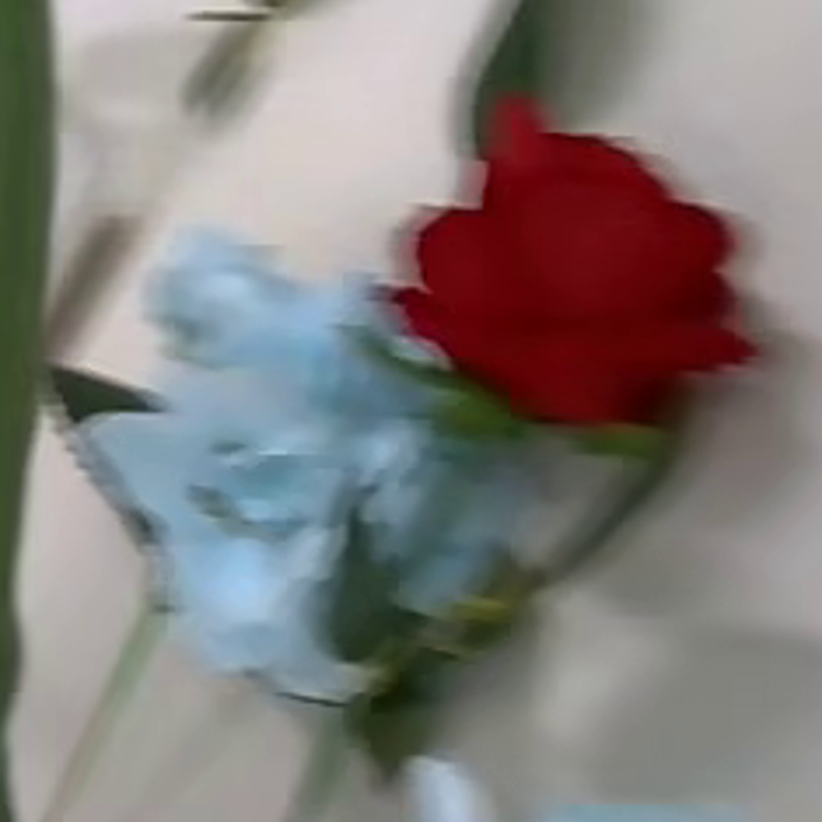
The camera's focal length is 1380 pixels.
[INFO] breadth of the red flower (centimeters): 7.2
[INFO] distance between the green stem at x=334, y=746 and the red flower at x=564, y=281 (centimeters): 14.6
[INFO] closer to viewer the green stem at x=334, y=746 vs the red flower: red flower
